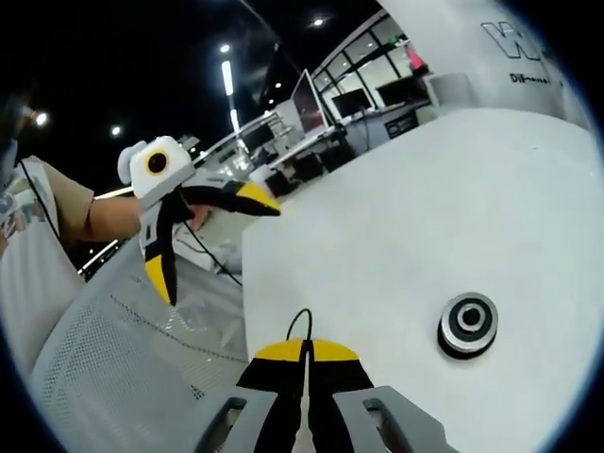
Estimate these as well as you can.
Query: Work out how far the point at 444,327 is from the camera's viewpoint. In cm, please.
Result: 9.3 centimetres
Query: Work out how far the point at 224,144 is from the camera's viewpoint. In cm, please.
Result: 382.7 centimetres
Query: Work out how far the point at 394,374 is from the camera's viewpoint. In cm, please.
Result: 10.1 centimetres
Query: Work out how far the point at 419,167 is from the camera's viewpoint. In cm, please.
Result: 31.7 centimetres
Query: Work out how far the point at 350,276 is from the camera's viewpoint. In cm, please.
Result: 20.0 centimetres
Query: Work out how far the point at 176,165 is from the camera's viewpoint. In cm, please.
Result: 17.8 centimetres
